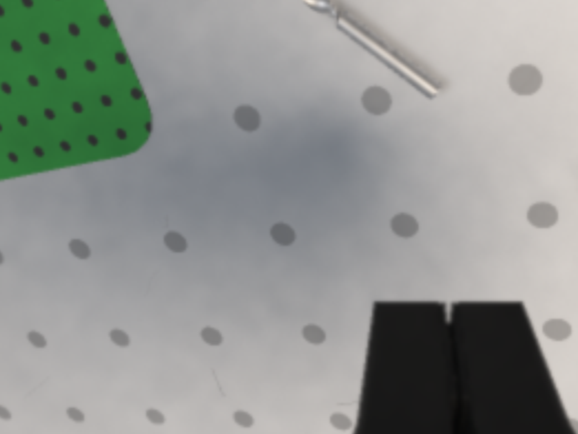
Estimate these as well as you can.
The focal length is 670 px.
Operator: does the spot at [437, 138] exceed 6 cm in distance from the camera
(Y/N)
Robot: Y
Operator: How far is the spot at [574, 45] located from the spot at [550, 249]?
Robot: 5.0 cm
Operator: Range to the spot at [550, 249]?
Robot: 15.7 cm
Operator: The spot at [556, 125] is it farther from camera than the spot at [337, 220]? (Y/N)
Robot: N
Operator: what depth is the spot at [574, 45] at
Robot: 13.2 cm
